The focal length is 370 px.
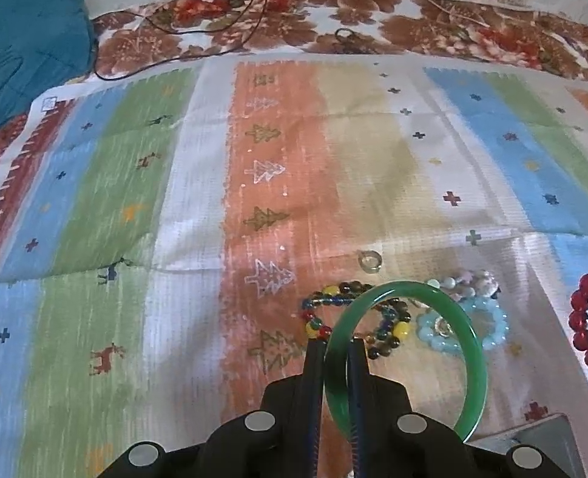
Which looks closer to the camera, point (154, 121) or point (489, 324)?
point (489, 324)

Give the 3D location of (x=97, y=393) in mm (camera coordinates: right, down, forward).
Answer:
(-151, 112, 235)

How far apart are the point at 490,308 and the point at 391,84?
14.67 inches

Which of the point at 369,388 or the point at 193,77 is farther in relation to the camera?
the point at 193,77

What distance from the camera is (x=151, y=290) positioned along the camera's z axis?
0.292 metres

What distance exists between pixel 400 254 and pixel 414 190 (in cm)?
8.3

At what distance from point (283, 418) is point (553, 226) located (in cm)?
37.5

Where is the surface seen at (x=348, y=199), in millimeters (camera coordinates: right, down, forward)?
(52, -38, 354)

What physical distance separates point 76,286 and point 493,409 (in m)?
0.359

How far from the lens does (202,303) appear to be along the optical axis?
28.6 cm

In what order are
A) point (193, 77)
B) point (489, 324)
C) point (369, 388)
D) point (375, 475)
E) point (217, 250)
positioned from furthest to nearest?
point (193, 77) → point (217, 250) → point (489, 324) → point (369, 388) → point (375, 475)

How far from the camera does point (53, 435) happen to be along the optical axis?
0.210 m

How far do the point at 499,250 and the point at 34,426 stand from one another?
1.408ft

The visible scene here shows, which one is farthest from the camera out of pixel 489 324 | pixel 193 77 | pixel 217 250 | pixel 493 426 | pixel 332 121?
pixel 193 77

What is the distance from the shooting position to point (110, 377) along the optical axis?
244 mm

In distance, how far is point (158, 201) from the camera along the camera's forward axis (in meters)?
0.358

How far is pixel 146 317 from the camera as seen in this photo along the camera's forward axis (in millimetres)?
275

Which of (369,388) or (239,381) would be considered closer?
(369,388)

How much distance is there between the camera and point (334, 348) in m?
0.114

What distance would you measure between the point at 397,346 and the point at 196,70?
50.3 cm

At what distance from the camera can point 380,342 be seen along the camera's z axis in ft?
0.867

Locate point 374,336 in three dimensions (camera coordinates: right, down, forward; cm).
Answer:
(5.9, 7.2, 26.6)

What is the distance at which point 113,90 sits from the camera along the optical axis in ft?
1.757
